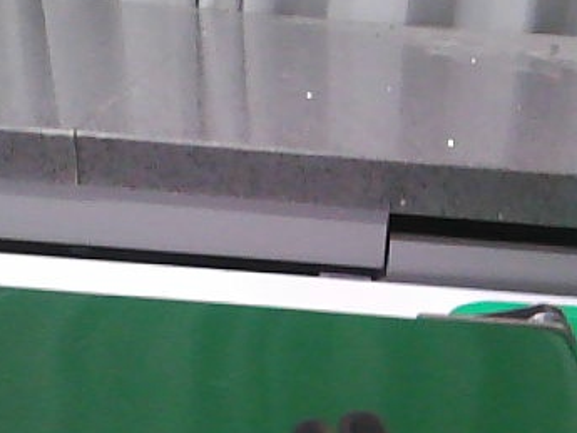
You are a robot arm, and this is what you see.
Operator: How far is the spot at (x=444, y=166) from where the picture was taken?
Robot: 21.8 in
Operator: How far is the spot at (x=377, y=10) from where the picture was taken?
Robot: 43.2 in
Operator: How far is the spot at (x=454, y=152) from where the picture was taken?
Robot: 22.8 in
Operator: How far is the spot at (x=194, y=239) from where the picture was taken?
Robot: 23.7 in
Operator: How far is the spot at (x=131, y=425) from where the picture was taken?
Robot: 12.7 in
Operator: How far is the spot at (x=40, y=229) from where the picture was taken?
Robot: 24.1 in
